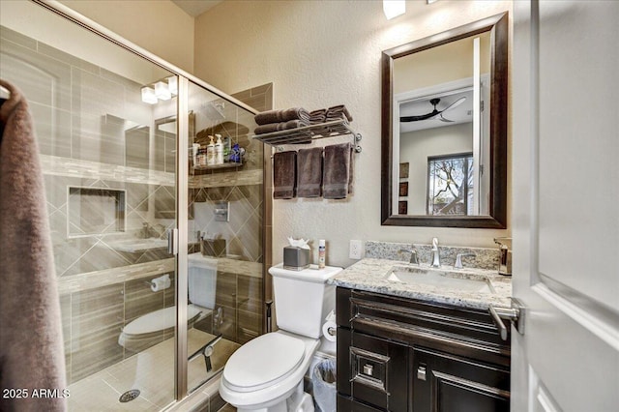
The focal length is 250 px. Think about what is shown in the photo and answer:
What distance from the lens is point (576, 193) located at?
0.37m

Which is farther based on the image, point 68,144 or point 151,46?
point 151,46

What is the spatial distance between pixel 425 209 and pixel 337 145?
0.64m

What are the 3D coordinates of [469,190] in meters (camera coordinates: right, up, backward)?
(0.83, 0.08, -1.28)

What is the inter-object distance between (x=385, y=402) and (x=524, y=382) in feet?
1.98

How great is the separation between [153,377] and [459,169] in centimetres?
212

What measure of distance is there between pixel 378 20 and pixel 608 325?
1.77 metres

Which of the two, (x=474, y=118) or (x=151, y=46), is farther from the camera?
(x=151, y=46)

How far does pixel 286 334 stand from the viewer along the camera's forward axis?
1478mm

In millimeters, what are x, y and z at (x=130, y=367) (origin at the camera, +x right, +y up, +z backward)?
(-1089, -977, -1494)

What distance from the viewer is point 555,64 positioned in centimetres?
43

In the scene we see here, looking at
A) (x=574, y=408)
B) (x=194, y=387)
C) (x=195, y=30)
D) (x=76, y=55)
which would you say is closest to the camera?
(x=574, y=408)

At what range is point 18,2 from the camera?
1.11 meters

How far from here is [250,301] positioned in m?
1.93

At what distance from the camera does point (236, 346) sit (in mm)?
1873

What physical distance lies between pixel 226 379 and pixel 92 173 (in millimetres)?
1359

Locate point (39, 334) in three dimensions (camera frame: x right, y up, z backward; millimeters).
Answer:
(-329, -156, -300)

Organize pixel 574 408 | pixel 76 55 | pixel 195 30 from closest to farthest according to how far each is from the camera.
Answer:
pixel 574 408 → pixel 76 55 → pixel 195 30

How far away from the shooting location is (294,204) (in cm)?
179

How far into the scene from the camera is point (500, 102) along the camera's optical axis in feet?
3.97

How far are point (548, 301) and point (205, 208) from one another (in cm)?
173

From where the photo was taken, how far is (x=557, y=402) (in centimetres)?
41

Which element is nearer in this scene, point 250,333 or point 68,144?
point 68,144
